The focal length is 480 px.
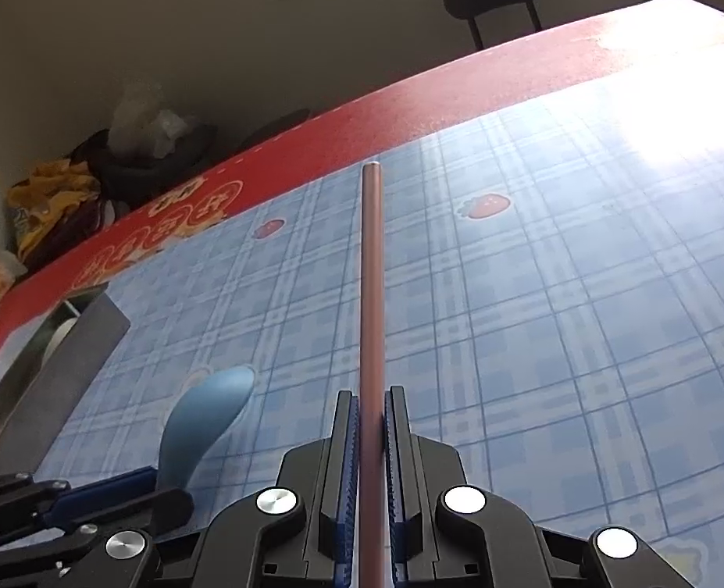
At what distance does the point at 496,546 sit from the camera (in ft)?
0.21

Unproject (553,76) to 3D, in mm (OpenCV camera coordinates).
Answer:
(162, -185, 359)

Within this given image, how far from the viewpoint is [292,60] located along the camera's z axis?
45.93 inches

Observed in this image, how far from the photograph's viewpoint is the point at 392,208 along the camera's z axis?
306 millimetres

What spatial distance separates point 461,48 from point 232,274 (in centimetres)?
105.1

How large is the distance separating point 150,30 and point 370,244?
1.34 metres

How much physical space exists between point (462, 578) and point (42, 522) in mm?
178

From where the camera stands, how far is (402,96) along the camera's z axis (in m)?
0.48

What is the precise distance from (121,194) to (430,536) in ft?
3.89

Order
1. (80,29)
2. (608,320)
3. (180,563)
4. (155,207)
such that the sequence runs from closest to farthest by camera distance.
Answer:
(180,563), (608,320), (155,207), (80,29)

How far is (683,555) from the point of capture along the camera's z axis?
0.311ft

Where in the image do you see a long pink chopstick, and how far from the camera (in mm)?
(372,283), 148 mm

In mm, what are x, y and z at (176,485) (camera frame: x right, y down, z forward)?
(-79, 82, 184)

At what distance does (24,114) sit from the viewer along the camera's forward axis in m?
1.08

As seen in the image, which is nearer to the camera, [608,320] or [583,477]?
[583,477]

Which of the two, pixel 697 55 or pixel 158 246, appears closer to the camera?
pixel 697 55

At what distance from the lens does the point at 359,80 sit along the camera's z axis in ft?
3.91

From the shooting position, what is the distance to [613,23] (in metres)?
0.41
